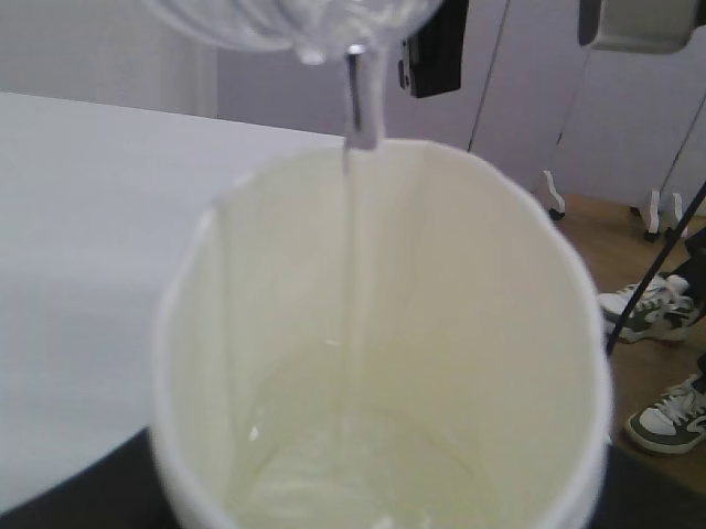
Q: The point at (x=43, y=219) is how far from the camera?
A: Around 33.6 cm.
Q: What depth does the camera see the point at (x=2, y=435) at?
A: It's 21.0 cm away.
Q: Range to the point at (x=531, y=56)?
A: I'd say 139.7 cm.
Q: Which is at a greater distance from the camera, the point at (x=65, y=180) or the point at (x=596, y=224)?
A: Farther: the point at (x=596, y=224)
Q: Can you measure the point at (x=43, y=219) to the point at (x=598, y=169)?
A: Around 157.8 cm.
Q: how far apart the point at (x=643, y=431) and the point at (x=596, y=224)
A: Roughly 81.1 cm.
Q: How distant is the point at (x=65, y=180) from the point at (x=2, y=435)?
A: About 21.7 cm apart.
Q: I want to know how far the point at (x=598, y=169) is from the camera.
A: It's 160.7 cm away.
